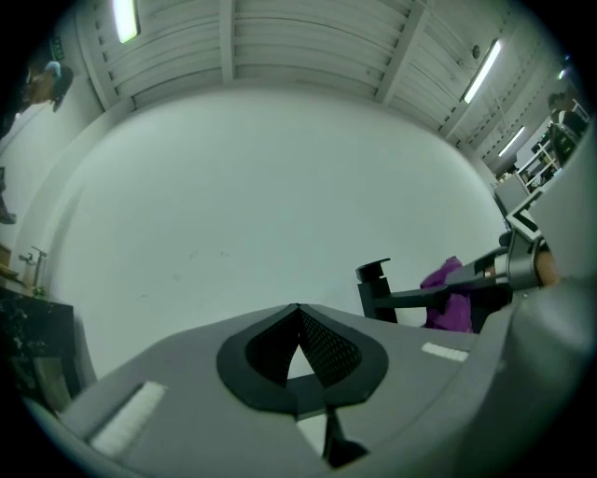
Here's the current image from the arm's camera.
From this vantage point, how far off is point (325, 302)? approx. 25.6 cm
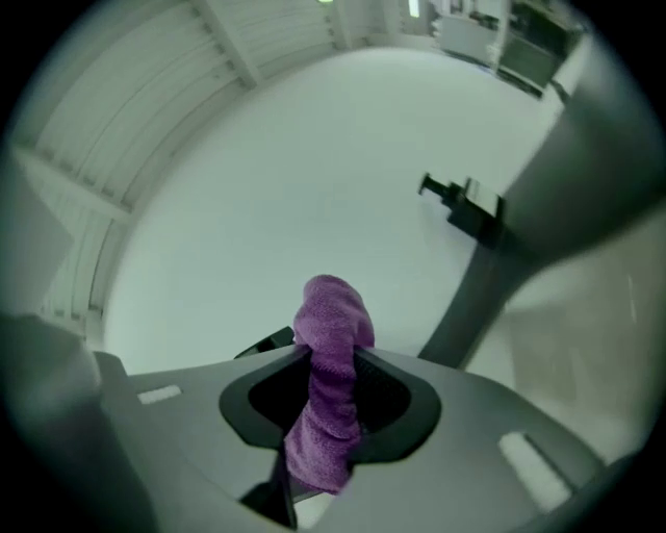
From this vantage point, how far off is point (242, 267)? approx. 30.7 cm
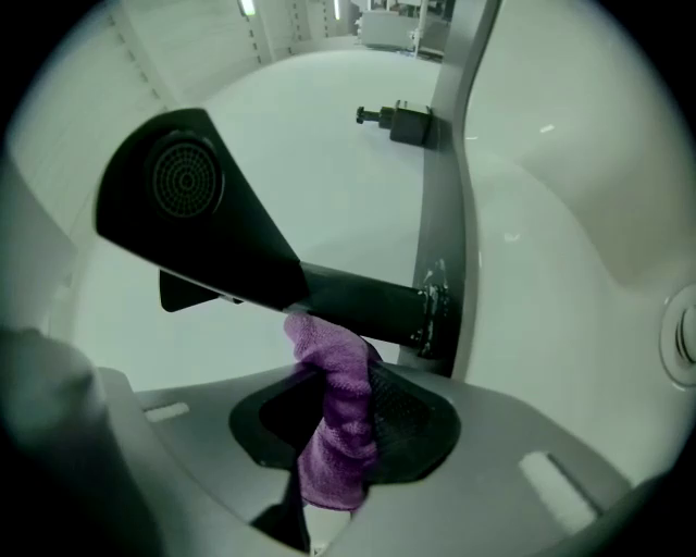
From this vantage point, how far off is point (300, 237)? approx. 20.7 cm
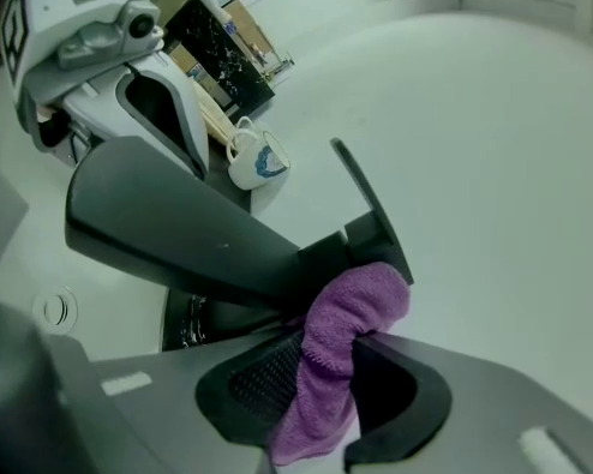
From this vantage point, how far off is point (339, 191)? approx. 22.5 cm
